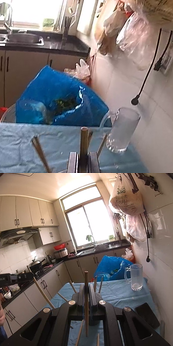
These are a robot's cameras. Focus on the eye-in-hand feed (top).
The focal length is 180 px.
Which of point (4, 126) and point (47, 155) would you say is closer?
point (47, 155)

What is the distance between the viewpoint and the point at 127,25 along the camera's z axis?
719mm

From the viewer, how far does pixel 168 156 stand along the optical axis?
1.981ft

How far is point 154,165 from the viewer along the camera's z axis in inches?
26.06

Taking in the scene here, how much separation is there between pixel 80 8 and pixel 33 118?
132.6 centimetres

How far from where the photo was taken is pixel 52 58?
1.481 metres

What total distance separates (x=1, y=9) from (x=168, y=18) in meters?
1.520

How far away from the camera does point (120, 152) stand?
605 mm

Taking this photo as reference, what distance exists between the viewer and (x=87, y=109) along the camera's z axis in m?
0.775

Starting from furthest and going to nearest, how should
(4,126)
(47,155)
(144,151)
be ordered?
(144,151)
(4,126)
(47,155)

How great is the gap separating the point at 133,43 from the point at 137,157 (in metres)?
0.475

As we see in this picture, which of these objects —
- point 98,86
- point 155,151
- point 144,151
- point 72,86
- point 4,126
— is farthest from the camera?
point 98,86

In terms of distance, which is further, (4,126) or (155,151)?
(155,151)

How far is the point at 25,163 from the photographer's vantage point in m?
0.460

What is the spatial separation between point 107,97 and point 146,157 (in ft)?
1.663

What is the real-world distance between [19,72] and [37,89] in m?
0.711

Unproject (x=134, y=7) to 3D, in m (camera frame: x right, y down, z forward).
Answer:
(0.178, -0.303, 0.606)

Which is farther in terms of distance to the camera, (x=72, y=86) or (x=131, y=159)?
(x=72, y=86)

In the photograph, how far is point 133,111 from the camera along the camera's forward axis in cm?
60.4

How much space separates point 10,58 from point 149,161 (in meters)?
1.265

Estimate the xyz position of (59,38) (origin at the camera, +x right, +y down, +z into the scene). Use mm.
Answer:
(-289, -522, 1876)

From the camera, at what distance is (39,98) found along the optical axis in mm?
847

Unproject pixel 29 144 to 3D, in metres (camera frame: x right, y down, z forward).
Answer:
(-0.187, 0.187, 0.537)
